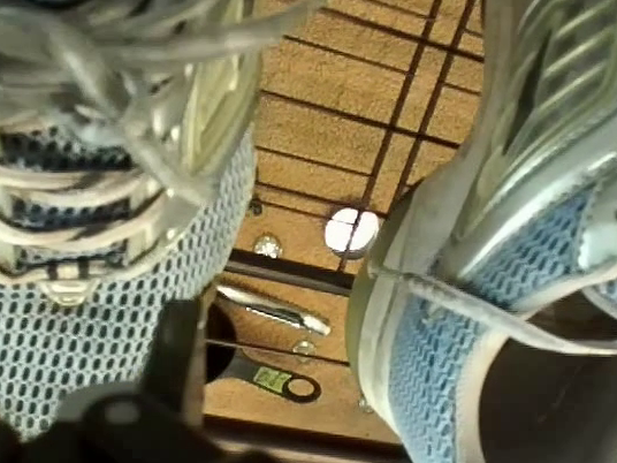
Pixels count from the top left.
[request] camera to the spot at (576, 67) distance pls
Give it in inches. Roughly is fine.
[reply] About 9 inches.
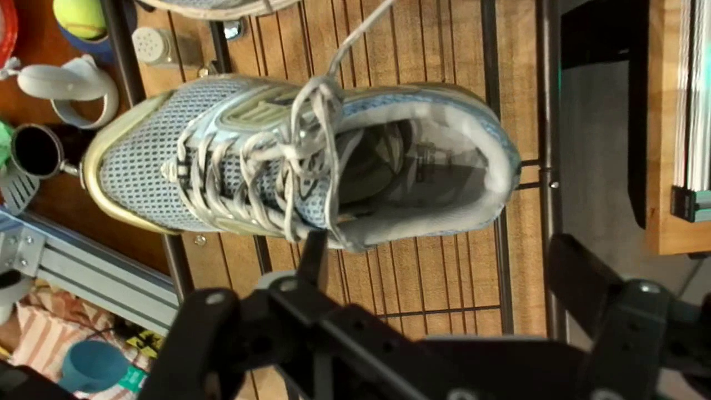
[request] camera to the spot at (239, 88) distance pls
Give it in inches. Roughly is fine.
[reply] About 8 inches.
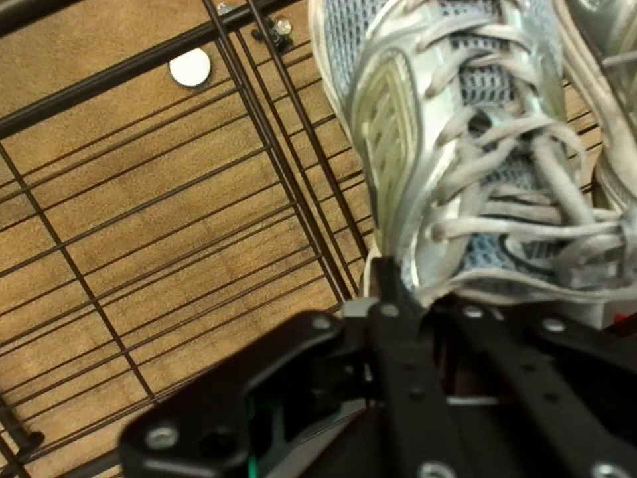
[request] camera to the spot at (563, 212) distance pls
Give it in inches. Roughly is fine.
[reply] About 6 inches.
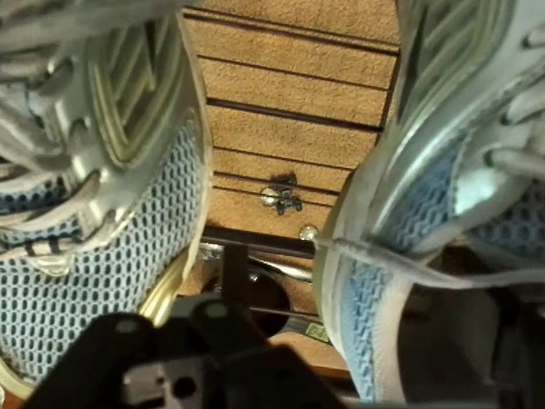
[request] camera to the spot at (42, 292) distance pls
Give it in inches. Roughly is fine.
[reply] About 8 inches.
